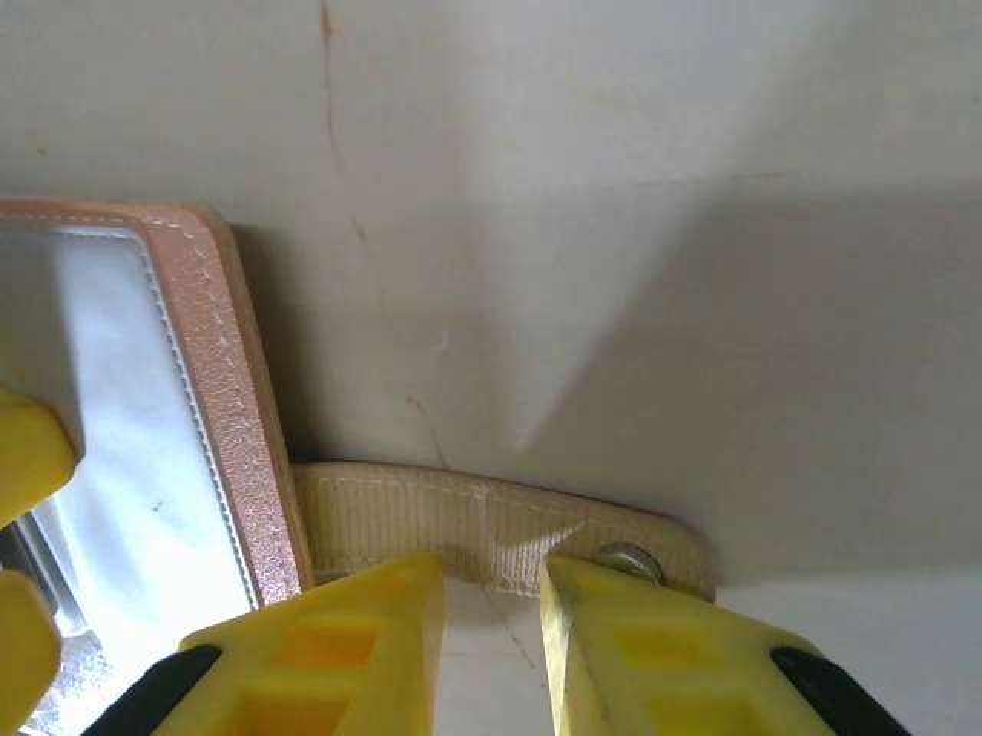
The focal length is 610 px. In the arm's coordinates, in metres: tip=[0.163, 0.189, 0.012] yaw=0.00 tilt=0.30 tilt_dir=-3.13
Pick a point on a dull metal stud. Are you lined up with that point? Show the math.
Dull metal stud: pixel (622, 561)
Where the gripper would land: (496, 583)
Gap right in the picture ≈ 0.019 m
Gap up in the picture ≈ 0.013 m
Picture right, in the arm's axes = (cos(yaw), sin(yaw)) = (cos(0.00), sin(0.00)) = (1.000, 0.000)
Picture up, in the arm's axes = (-sin(yaw), cos(yaw)) = (0.000, 1.000)
Move = gap right × picture right + gap up × picture up = 0.019 × (1.000, 0.000) + 0.013 × (0.000, 1.000) = (0.019, 0.013) m
Goal = tip + move = (0.163, 0.189) + (0.019, 0.013) = (0.182, 0.202) m
Length of the move = √(0.019² + 0.013²) = 0.023 m
Lined up (within 0.02 m)? 0.023 ≥ 0.02, so no
